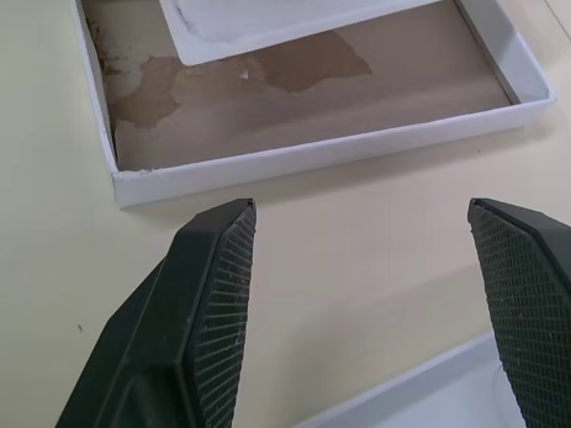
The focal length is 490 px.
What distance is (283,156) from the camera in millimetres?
168

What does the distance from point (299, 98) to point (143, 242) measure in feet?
0.271

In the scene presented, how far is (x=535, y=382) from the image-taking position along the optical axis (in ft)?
0.235

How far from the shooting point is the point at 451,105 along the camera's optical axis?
0.695 ft

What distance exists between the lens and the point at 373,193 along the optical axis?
7.25 inches

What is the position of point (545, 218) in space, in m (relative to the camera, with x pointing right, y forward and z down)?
(0.045, 0.080, 0.001)

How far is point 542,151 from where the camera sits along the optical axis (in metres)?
0.215

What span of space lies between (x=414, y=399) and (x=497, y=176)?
0.101 metres

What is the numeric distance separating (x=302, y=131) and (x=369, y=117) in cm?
3.1

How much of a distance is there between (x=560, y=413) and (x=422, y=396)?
0.094 metres

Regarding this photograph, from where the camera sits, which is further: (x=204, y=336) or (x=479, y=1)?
(x=479, y=1)

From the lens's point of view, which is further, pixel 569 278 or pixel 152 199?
pixel 152 199

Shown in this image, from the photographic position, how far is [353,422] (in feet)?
0.484

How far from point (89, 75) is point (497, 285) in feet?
0.462

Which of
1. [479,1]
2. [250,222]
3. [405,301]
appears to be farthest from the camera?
[479,1]

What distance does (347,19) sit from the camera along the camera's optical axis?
163 mm

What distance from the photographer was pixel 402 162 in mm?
193

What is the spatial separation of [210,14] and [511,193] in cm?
14.0

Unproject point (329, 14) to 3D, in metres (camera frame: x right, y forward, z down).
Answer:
(0.015, 0.160, -0.068)

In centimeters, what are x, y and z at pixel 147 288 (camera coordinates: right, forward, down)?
(-1.9, 7.0, 1.0)

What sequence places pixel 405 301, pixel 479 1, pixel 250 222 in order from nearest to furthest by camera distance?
pixel 250 222 < pixel 405 301 < pixel 479 1

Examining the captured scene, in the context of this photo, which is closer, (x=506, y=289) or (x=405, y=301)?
(x=506, y=289)

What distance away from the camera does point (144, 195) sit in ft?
0.536
